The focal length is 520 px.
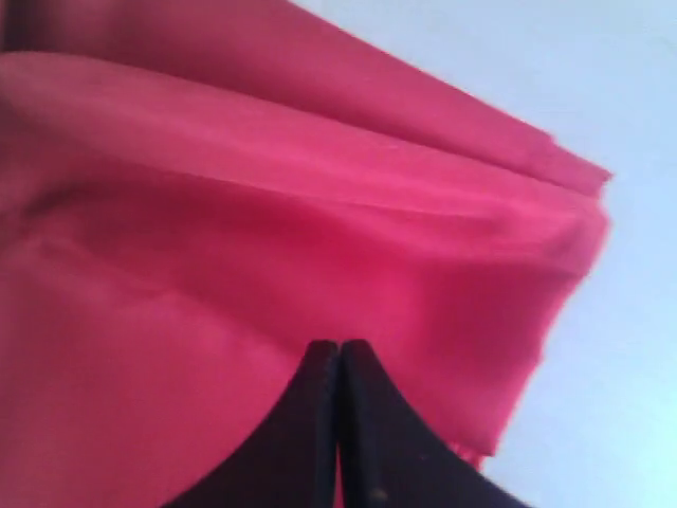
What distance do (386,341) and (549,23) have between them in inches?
6.23

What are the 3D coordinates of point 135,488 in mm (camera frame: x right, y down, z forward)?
(-85, 108, 222)

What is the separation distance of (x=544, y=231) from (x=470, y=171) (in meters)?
0.04

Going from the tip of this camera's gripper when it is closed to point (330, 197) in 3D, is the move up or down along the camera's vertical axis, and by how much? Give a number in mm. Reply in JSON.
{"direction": "up", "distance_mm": 48}

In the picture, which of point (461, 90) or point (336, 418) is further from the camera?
point (461, 90)

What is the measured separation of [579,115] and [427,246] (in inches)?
3.46

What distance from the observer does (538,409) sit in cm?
23.4

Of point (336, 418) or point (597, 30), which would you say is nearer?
point (336, 418)

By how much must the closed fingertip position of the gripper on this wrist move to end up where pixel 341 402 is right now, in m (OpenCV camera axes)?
(0.001, 0.000, -0.020)

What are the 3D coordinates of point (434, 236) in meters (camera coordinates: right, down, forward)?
(0.044, 0.001, 0.238)

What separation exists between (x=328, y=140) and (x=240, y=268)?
0.224 feet

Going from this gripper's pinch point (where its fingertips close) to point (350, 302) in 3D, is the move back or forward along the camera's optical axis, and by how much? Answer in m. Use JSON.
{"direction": "forward", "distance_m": 0.114}

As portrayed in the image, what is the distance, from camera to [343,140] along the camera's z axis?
0.22 metres

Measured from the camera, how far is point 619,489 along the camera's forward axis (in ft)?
0.77

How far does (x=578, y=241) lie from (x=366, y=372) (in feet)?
0.56

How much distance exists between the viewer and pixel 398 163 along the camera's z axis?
22.6cm

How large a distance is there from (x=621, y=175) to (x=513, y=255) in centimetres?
5.9

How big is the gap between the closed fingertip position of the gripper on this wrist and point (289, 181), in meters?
0.12

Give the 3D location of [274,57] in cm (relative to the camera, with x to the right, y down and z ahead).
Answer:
(-2.7, -7.5, 22.4)

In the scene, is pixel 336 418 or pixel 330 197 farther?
pixel 330 197

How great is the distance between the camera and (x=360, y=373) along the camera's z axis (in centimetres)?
9.8

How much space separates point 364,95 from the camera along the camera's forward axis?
22.8 centimetres

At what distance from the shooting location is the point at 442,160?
22.9 cm

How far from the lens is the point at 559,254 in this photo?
0.23 metres

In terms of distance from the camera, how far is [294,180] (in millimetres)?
225
